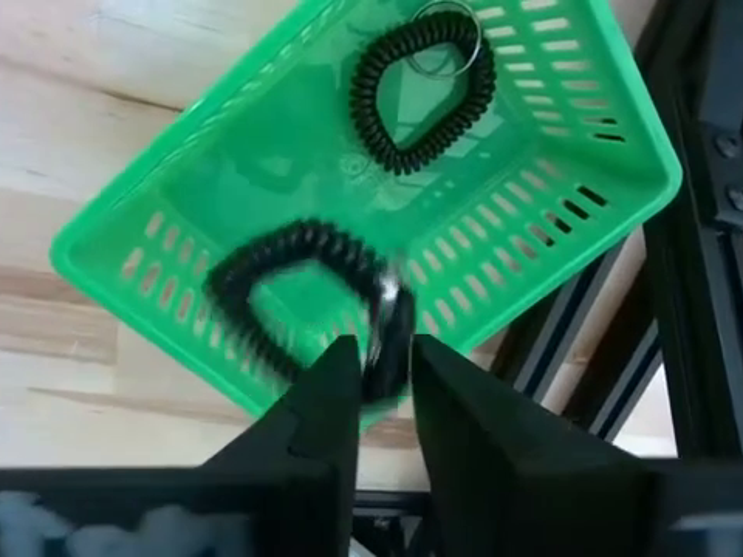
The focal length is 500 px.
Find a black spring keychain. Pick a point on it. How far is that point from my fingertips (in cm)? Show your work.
Where the fingertips would meet: at (395, 362), depth ≈ 10.9 cm
Black spring keychain: at (438, 28), depth ≈ 16.4 cm
Forward = object depth - fingertip depth = 16.4 - 10.9 = 5.5 cm
Right of the fingertips ≈ 2.0 cm
Down from the fingertips ≈ -10.0 cm
Distance = sqrt(forward^2 + right^2 + down^2) = sqrt(5.5^2 + 2.0^2 + (-10.0)^2) = 11.6 cm
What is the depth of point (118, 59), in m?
0.16
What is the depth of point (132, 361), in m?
0.22
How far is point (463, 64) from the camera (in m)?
0.17
